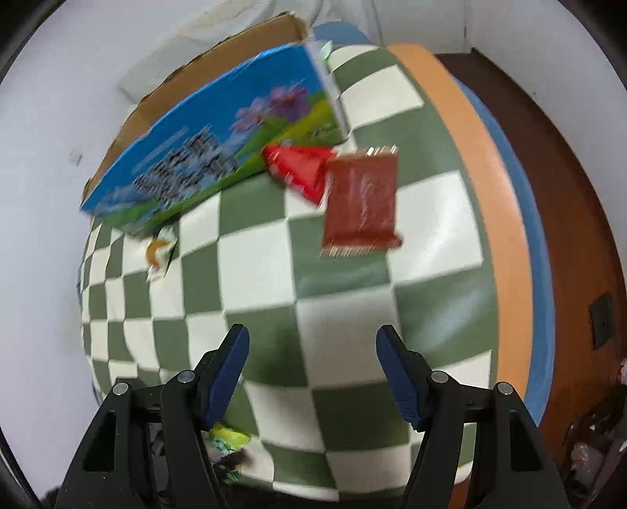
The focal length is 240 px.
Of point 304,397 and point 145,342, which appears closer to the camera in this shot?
point 304,397

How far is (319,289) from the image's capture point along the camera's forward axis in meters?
0.209

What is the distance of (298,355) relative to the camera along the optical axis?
20.5cm

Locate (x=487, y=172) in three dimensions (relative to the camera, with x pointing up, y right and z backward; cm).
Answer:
(8.6, 15.9, -16.7)

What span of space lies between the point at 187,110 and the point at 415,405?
9.67 inches

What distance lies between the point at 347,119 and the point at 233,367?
0.240m

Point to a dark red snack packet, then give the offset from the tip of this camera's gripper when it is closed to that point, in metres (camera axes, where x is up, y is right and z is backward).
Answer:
[360,199], offset (0.093, 0.039, -0.070)

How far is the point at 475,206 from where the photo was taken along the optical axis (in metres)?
0.170

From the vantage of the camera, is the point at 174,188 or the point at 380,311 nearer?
the point at 380,311

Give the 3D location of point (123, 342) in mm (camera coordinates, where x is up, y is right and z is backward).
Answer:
(-128, -318, -297)

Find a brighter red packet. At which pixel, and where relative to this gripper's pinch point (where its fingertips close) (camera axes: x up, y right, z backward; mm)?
[301,168], offset (127, -12, -84)

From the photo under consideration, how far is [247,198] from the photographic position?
0.832 feet

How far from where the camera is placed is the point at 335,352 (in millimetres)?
196

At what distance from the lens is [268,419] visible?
0.204 meters

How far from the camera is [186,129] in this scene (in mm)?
174

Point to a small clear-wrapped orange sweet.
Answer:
[159,250]

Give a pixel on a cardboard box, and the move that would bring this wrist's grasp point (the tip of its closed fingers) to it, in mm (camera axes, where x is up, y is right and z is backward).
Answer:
[203, 156], offset (148, -113, -82)

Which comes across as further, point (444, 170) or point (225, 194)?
point (225, 194)

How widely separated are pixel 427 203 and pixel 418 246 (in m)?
0.038

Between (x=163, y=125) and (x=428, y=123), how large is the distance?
250 millimetres

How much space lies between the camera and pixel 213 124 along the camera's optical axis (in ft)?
0.583
